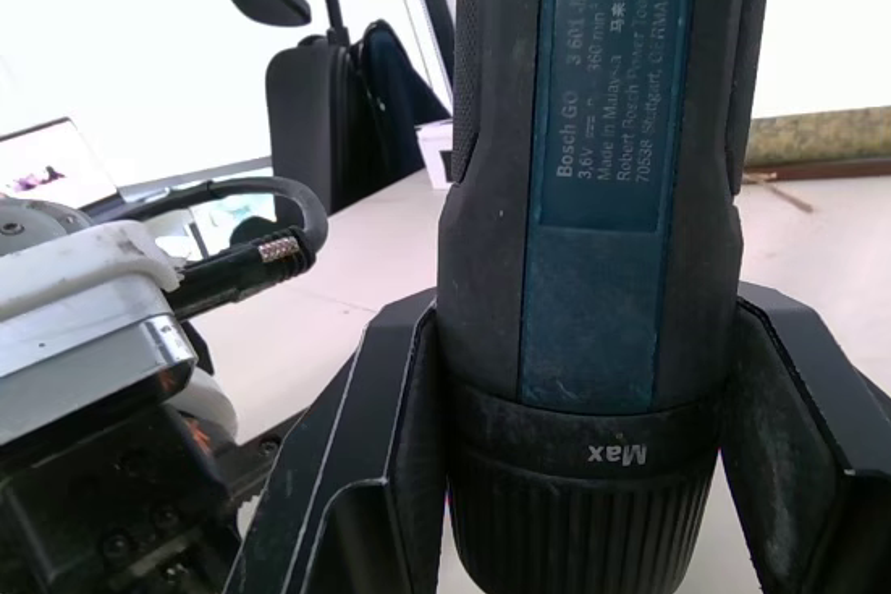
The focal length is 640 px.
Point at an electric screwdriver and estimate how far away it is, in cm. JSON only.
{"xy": [608, 13], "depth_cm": 6.1}
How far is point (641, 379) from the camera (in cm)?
7.0
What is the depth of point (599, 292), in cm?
6.8
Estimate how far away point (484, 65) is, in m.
0.066
